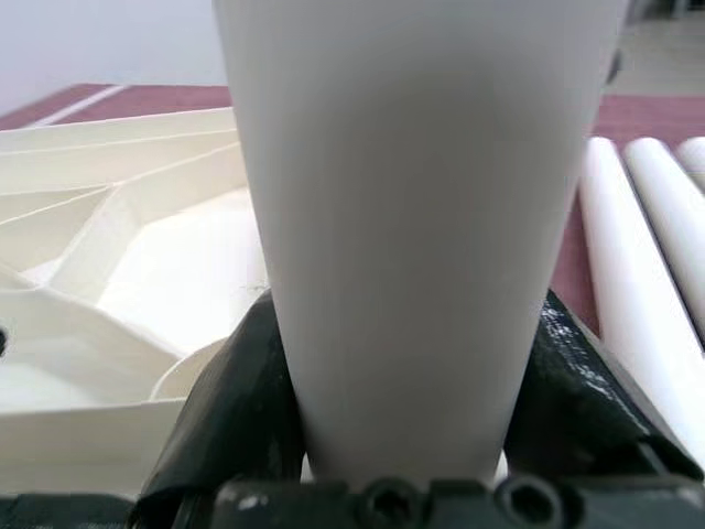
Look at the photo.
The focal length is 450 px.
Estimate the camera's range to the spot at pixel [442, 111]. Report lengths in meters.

Looks like 0.047 m.

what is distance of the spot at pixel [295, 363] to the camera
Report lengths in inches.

About 2.4 in from the camera.

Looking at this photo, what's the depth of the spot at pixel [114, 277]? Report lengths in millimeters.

About 224 mm from the camera.

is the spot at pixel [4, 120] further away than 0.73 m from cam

No.

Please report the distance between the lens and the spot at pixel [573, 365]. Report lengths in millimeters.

Maybe 60 mm.

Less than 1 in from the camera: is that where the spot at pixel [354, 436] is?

No.

